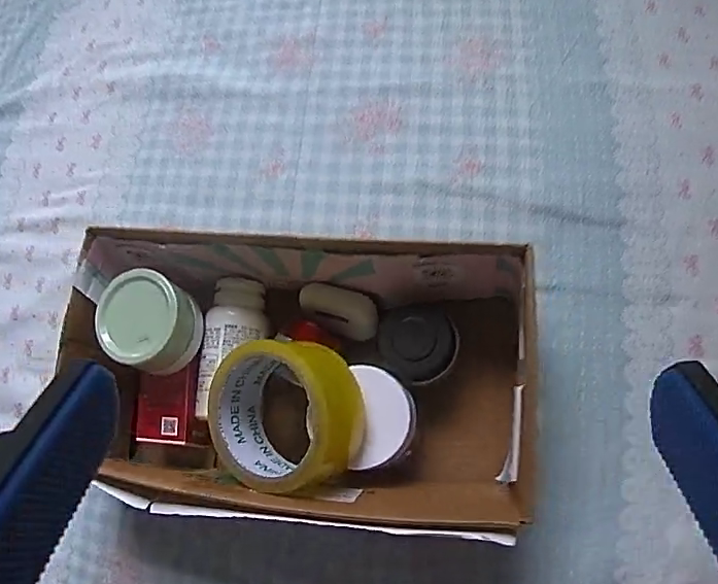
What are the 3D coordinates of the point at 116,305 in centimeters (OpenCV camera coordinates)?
(-17.2, 1.4, 42.8)

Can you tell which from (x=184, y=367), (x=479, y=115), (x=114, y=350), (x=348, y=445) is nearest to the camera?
(x=348, y=445)

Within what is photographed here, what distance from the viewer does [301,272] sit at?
17.31 inches

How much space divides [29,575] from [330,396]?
0.283 m

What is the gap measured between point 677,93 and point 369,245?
301mm

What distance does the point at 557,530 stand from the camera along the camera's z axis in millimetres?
404

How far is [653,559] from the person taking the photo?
1.247 feet

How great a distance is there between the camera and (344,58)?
21.17 inches

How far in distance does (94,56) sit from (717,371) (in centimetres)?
66.6

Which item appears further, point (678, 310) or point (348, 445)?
point (678, 310)

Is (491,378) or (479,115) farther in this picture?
(479,115)

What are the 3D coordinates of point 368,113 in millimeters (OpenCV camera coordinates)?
(8, -150, 517)

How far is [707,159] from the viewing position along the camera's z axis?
17.37 inches

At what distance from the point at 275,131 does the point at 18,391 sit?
0.339 metres

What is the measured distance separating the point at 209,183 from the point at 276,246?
16.2cm

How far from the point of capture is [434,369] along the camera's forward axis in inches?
16.03

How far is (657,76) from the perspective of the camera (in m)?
0.468

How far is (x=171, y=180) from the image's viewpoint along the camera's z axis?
0.543m

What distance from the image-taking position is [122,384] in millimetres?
468

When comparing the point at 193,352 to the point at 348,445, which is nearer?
the point at 348,445

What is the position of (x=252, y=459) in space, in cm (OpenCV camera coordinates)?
(-6.8, 11.0, 39.8)

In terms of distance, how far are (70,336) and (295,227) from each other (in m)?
0.198

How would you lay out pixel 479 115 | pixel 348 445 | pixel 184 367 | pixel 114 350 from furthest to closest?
pixel 479 115
pixel 184 367
pixel 114 350
pixel 348 445
